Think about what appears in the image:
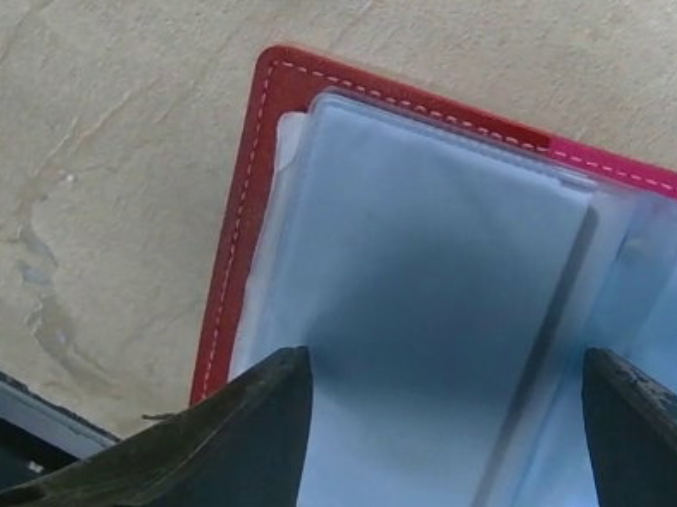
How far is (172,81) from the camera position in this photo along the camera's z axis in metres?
0.15

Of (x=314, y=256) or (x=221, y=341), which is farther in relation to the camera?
(x=221, y=341)

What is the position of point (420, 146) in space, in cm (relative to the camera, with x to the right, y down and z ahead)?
(1.6, -2.0, 13.8)

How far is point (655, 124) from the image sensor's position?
0.13 m

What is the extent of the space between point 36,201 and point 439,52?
0.10 m

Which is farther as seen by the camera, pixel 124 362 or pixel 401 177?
pixel 124 362

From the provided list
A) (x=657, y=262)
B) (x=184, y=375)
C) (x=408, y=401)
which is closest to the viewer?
(x=657, y=262)

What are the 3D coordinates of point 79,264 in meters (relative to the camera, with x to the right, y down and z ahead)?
(-0.057, 0.002, 0.178)

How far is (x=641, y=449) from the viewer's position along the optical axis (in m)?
0.10

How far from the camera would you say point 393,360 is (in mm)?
153

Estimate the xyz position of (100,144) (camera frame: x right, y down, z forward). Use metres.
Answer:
(-0.049, -0.023, 0.165)

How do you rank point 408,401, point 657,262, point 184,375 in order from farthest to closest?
point 184,375, point 408,401, point 657,262

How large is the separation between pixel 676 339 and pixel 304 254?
0.07 meters

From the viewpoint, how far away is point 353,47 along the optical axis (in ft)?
0.47

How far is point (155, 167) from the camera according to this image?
0.536 feet

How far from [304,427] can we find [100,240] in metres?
0.07

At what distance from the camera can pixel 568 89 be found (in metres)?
0.13

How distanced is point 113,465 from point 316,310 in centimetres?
6.8

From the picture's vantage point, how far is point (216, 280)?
16.9cm

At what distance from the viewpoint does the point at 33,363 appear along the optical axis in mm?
192

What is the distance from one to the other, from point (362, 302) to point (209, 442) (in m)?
0.06

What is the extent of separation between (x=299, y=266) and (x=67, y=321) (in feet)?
0.21
